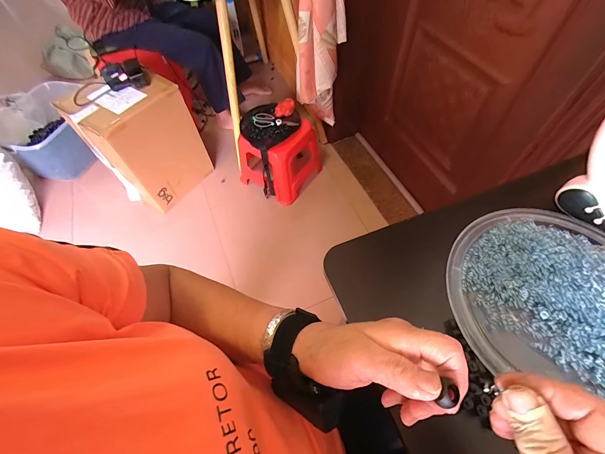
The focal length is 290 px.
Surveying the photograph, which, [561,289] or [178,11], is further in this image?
[178,11]

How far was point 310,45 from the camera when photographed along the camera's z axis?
1115 millimetres

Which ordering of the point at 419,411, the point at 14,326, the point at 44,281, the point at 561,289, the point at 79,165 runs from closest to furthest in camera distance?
the point at 14,326
the point at 44,281
the point at 419,411
the point at 561,289
the point at 79,165

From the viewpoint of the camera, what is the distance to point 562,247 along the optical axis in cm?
33.5

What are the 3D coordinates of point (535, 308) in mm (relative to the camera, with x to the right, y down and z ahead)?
(256, 89, 318)

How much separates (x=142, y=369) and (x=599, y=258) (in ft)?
1.481

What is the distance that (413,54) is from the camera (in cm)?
106.4

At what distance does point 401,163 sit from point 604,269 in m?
1.214

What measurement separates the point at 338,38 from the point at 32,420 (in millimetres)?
1232

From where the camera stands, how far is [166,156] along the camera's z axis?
1240 millimetres

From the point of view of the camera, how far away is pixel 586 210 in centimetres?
36.2

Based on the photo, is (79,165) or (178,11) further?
(79,165)

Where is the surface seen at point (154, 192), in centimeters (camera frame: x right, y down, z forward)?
(-64.6, -15.1, 126.0)

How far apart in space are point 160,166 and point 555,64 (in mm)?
1323

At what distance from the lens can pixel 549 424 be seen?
152 mm

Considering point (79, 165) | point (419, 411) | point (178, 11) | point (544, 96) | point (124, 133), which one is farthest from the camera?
point (79, 165)

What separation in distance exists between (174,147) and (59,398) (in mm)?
1285

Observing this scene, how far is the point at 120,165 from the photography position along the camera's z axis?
1.170 meters

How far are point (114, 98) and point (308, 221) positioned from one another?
3.010 ft

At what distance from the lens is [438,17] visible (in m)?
0.894

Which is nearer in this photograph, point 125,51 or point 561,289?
point 561,289

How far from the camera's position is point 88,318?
0.181m

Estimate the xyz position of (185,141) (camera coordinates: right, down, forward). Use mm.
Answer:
(-534, -390, 1322)
